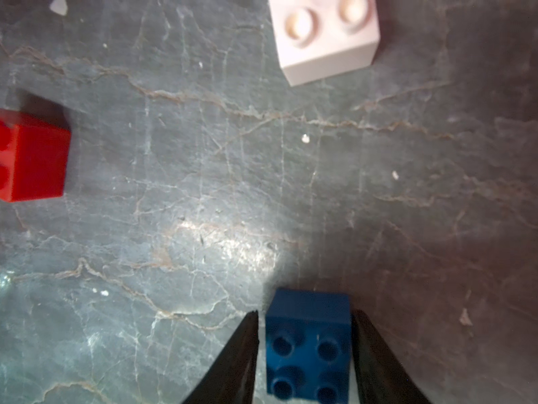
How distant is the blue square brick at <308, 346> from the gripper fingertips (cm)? 1.2 cm
